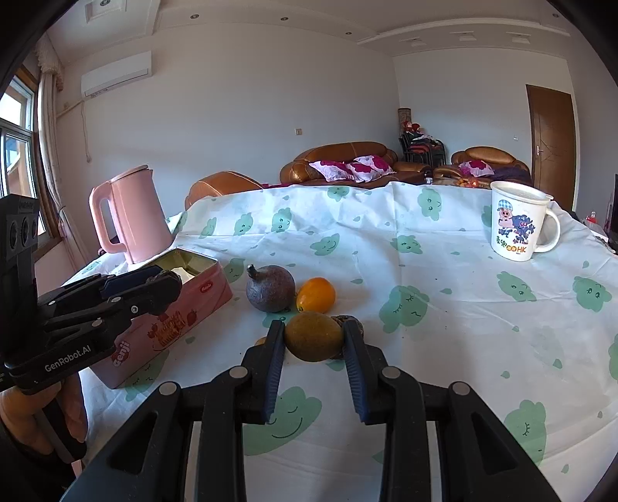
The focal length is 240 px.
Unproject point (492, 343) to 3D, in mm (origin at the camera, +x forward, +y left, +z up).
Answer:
(151, -154, -66)

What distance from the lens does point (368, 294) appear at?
243 mm

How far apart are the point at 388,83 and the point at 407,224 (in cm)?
469.1

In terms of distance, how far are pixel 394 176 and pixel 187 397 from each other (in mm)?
3218

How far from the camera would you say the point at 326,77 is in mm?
2658

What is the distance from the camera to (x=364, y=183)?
245.9 cm

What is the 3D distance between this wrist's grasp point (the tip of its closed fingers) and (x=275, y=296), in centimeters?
9.9

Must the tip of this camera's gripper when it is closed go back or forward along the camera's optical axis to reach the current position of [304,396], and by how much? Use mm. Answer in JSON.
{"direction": "forward", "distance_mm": 23}

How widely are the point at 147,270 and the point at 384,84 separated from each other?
15.951ft

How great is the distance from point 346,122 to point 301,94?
87.1cm

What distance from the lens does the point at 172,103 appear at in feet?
5.627

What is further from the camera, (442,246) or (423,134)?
(423,134)

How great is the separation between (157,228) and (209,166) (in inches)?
84.38

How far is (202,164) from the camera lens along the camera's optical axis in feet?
7.126

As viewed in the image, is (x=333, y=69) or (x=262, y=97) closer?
(x=262, y=97)

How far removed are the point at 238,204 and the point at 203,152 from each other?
217.6cm

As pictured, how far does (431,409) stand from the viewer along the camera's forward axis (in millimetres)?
60

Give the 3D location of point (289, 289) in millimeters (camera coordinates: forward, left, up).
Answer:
(229, 22, -23)

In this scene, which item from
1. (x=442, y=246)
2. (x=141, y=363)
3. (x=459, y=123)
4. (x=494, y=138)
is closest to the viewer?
(x=141, y=363)

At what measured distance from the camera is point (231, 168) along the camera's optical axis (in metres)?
2.388

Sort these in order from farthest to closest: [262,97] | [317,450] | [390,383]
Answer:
1. [262,97]
2. [317,450]
3. [390,383]

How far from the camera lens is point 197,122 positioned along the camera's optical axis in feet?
6.461

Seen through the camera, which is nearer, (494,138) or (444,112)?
(494,138)

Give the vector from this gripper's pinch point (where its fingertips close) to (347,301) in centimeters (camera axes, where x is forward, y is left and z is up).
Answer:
(11.1, -3.5, 0.0)

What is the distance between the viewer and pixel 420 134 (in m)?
3.341

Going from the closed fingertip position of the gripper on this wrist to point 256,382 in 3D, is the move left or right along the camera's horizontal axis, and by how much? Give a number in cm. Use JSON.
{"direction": "left", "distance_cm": 2.0}

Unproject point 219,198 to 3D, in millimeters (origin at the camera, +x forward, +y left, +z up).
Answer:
(547, 231, 169)
